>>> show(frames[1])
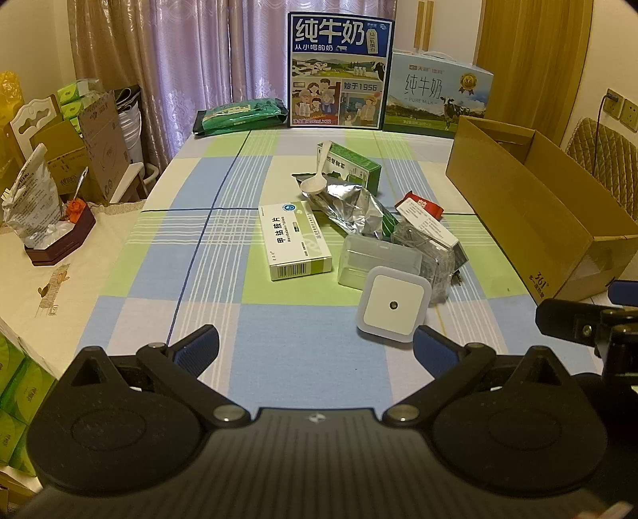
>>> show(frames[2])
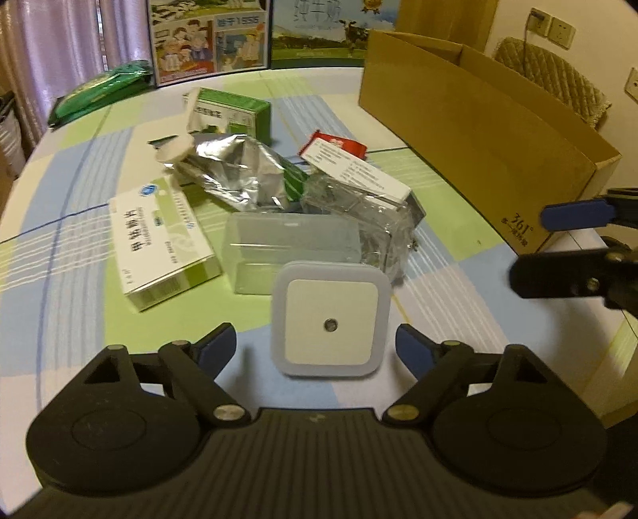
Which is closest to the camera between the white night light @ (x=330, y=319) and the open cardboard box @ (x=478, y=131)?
The white night light.
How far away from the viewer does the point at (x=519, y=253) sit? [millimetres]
256 millimetres.
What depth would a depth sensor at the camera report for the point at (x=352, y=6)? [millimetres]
429 millimetres.
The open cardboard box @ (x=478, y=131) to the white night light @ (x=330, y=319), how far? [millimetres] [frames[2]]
242 millimetres.
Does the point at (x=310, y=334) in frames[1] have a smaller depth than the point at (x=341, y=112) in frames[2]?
Yep.
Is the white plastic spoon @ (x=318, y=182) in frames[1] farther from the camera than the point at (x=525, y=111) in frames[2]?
Yep.
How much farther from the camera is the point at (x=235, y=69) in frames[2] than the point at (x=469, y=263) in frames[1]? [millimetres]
99 millimetres.
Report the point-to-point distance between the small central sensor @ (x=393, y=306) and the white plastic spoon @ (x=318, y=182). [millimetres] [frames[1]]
208 millimetres.
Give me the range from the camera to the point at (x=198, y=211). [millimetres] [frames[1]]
424 millimetres.
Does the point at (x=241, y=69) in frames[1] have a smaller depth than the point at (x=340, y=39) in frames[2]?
Nope.
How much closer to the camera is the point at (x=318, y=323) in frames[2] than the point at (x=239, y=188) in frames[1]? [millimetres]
312 millimetres.
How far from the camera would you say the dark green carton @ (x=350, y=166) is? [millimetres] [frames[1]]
440 millimetres.
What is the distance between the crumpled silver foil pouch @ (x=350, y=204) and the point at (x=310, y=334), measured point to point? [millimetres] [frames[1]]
194 millimetres.
